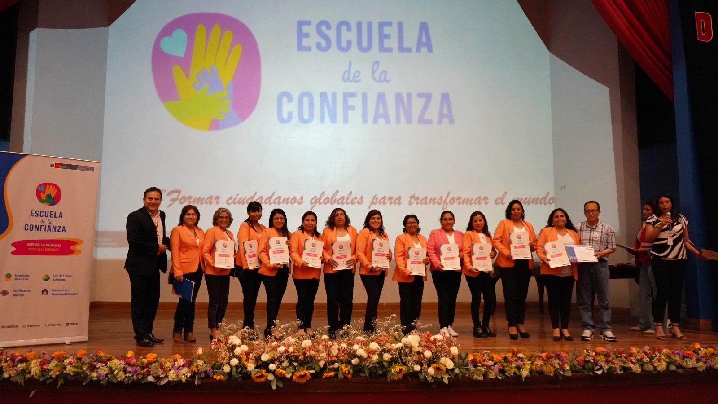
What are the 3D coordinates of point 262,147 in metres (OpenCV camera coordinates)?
(-1.36, -0.77, 7.38)

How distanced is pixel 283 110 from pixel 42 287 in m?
3.96

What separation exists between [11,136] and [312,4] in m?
4.42

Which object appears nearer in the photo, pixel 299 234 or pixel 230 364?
pixel 230 364

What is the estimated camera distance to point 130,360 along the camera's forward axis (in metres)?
3.35

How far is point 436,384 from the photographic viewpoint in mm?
3420

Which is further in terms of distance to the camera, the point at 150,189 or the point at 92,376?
the point at 150,189

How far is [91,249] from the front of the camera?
4.76 metres

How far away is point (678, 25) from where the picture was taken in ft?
18.4

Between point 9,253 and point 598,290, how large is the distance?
5.20 metres

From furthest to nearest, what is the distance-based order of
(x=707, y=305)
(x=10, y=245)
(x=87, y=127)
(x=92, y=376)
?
(x=87, y=127), (x=707, y=305), (x=10, y=245), (x=92, y=376)

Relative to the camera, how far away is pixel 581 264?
4.93 m

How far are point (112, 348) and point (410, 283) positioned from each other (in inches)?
105

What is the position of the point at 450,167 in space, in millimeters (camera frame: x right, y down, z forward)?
(1326, -496, 7527)

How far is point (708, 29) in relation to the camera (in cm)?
558

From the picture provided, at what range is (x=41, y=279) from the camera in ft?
14.6

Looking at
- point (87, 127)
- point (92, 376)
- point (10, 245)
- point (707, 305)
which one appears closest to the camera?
point (92, 376)

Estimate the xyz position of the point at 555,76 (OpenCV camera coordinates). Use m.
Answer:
(2.92, -1.85, 7.73)

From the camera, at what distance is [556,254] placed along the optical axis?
15.7ft

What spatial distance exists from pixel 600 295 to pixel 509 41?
438 centimetres

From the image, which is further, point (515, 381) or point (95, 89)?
point (95, 89)

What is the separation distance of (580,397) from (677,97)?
12.2 feet

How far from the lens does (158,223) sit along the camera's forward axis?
4711 millimetres
